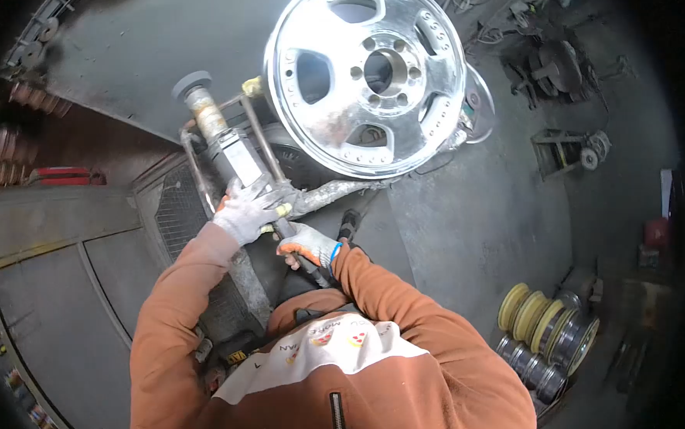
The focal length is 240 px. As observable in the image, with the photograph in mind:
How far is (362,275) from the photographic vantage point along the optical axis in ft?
1.325

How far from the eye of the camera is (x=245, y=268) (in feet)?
3.792

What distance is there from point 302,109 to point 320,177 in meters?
0.521

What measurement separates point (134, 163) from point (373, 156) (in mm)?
1369

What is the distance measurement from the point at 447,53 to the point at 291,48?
35.3cm

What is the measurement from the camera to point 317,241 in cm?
46.5

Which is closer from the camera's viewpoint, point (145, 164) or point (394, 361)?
point (394, 361)

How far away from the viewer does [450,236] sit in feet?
4.398

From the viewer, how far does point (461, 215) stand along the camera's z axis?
1.328 metres

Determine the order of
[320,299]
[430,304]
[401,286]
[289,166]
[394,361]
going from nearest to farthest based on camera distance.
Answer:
[394,361] → [430,304] → [401,286] → [320,299] → [289,166]

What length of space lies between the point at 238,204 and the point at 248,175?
0.240 ft

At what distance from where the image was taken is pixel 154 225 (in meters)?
1.040

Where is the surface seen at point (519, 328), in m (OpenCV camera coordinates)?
(1.264, 0.774, 1.166)

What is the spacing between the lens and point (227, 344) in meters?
1.112

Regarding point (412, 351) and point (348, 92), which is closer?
point (412, 351)

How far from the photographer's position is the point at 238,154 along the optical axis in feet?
1.392

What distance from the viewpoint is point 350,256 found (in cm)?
43.4

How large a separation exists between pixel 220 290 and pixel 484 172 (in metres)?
1.752

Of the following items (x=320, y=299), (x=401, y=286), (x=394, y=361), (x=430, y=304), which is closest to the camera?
(x=394, y=361)

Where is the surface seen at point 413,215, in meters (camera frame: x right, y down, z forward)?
(0.395, 0.006, 1.284)

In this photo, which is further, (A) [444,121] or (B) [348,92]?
(A) [444,121]

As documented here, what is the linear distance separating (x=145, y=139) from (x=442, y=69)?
148.8 centimetres

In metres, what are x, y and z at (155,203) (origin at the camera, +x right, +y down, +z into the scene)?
(-1.058, -0.074, 1.037)
